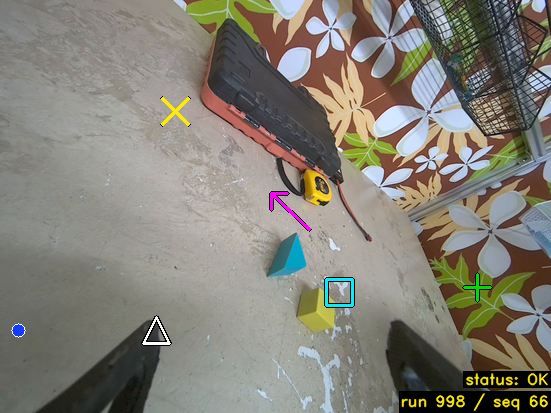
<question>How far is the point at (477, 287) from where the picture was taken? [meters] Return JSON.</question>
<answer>{"answer_m": 0.710}</answer>
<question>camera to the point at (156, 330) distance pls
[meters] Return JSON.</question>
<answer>{"answer_m": 0.094}</answer>
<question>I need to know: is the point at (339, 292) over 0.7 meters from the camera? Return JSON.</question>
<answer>{"answer": false}</answer>
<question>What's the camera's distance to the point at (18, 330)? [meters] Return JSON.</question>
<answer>{"answer_m": 0.126}</answer>
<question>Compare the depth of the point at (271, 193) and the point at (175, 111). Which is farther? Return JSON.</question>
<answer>{"answer": "point at (271, 193)"}</answer>
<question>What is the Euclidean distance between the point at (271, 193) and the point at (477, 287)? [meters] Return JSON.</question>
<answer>{"answer_m": 0.762}</answer>
